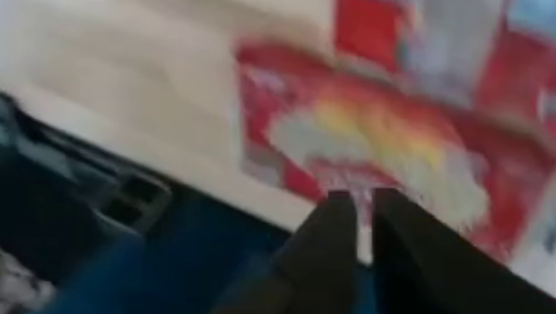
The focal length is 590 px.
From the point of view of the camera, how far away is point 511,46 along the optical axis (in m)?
0.208

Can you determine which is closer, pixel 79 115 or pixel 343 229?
pixel 343 229

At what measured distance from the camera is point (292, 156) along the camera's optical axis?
0.318 meters

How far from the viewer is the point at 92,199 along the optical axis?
1.483ft

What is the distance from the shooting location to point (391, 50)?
240mm

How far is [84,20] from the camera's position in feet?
1.184

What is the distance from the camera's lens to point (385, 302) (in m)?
0.094

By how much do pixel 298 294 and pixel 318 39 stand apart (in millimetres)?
217

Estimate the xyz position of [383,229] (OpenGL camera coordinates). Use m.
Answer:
(0.016, -0.011, -0.091)

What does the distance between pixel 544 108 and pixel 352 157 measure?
0.100 metres

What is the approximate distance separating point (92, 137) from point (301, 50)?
0.251m

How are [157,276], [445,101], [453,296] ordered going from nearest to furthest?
[453,296] < [445,101] < [157,276]

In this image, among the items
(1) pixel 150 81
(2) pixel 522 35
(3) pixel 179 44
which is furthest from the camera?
(1) pixel 150 81

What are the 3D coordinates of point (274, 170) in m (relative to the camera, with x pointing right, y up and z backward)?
(-0.002, -0.007, -0.339)

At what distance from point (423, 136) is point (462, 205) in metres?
0.045

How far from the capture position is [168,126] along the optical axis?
397mm

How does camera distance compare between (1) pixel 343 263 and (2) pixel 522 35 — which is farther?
(2) pixel 522 35

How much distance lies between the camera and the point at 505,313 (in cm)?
6.2

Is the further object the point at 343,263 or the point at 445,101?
the point at 445,101

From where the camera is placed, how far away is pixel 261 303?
65 millimetres

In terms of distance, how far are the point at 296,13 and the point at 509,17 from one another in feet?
0.327

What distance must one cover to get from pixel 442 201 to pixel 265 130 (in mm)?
98

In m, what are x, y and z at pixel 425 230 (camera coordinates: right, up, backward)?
(0.021, -0.010, -0.085)
